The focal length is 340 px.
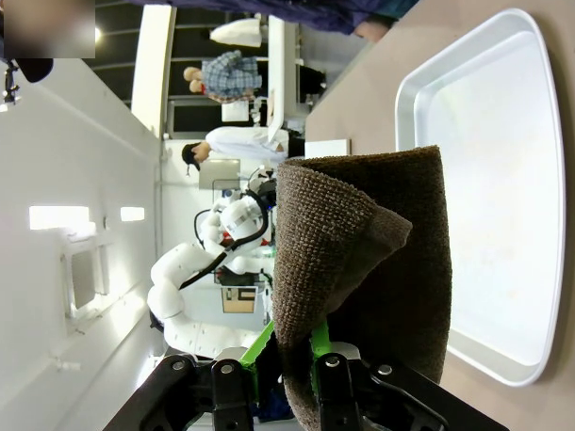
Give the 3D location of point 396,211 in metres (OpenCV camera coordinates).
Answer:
(0.043, -0.002, 0.130)

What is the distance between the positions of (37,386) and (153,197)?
405.8 centimetres

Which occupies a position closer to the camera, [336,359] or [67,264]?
[336,359]

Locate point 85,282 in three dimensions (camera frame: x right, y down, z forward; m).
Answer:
(-1.925, 0.634, 2.835)

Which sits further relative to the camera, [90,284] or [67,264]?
[90,284]

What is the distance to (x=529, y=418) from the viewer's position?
0.752 feet

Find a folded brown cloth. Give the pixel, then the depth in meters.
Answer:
(359, 263), 0.119 meters

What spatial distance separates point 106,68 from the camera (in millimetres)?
5343

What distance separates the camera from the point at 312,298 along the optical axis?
11.5 cm

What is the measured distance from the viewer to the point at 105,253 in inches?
132.72

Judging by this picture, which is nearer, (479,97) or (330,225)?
(330,225)

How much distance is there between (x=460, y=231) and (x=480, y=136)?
0.386ft

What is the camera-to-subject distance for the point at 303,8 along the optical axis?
0.601m

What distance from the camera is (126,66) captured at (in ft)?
17.859

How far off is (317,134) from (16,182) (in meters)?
2.113

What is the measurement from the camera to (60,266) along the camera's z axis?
240.5cm

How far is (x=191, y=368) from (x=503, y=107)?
1.173ft

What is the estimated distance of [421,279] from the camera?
0.448 ft
